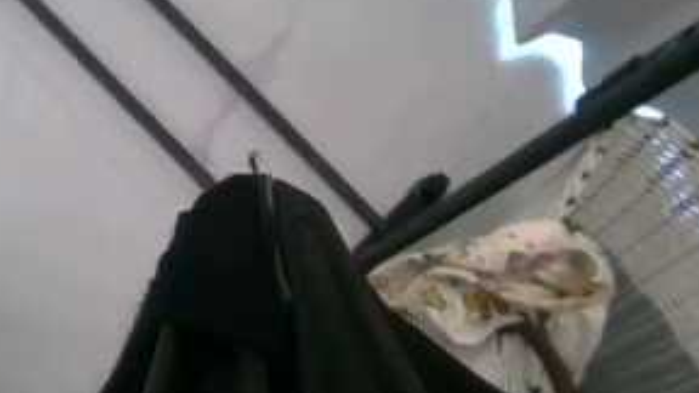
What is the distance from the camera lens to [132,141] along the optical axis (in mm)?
978

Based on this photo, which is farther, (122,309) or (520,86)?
(520,86)

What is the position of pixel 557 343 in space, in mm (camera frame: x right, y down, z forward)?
(129, 94, 534)

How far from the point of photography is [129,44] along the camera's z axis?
1025mm

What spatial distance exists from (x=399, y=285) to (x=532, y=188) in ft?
0.837

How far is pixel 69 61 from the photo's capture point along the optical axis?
976 mm

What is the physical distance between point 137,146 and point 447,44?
0.539 meters

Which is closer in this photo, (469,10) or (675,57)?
(675,57)

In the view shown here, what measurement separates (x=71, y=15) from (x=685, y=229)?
0.750 metres

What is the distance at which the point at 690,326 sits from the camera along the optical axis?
81.2cm

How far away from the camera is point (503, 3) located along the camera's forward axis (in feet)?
4.402

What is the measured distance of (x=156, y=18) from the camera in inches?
41.64

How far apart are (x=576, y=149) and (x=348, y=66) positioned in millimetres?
506

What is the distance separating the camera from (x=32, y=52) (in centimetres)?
95.7

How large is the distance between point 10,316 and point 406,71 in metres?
0.682

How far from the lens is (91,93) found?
38.38 inches

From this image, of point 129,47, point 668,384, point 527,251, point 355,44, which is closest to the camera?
point 527,251

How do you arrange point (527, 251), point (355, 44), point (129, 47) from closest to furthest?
point (527, 251), point (129, 47), point (355, 44)

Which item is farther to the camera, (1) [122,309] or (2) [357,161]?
(2) [357,161]

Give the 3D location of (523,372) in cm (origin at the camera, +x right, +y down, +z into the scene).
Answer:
(11.4, 12.0, 56.0)

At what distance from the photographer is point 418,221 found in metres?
0.888

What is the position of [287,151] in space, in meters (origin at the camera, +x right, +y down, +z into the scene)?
(-0.086, -0.061, 1.074)

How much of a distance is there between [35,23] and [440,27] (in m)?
0.624
